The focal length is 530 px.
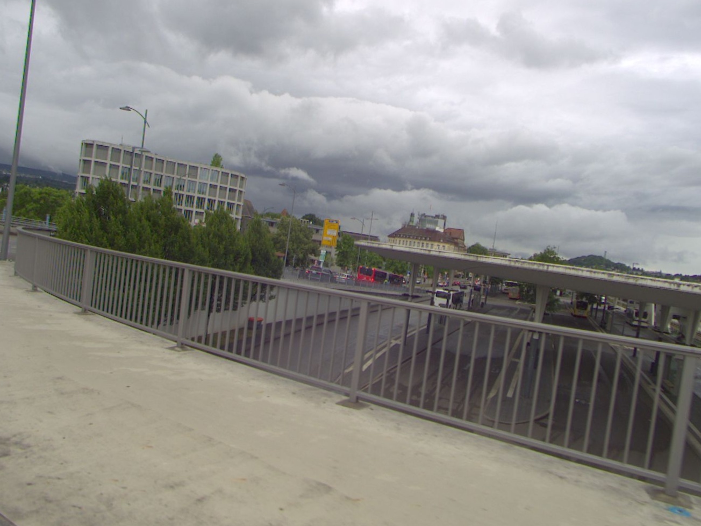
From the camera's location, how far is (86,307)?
7.78 metres

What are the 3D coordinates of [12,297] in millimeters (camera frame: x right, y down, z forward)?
(-5643, 552, 8727)

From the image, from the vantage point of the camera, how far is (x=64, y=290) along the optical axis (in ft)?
27.7

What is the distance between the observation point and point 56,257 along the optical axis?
878cm

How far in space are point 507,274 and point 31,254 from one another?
23277 millimetres

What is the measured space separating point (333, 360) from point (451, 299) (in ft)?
142

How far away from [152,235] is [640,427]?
1067 inches

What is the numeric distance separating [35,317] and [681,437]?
104 feet

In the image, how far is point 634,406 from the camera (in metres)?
34.3

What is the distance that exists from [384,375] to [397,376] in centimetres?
90

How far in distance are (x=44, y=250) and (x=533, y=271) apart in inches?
836

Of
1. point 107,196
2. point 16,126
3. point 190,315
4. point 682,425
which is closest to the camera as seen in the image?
point 190,315

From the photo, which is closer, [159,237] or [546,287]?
[159,237]

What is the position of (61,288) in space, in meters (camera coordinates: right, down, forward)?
(-4.70, 0.40, 8.51)

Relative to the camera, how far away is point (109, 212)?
19.4 metres

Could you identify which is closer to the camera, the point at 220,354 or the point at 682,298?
the point at 682,298

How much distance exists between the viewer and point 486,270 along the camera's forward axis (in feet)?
95.8

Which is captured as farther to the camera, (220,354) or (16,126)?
(220,354)

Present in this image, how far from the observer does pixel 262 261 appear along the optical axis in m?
36.1

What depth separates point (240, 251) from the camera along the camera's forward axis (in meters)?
31.1

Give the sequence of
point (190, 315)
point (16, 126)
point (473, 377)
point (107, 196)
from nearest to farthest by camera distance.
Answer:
point (190, 315), point (16, 126), point (107, 196), point (473, 377)

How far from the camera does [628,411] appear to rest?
32674 millimetres

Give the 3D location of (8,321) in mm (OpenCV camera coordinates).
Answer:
(-4452, 731, 6798)
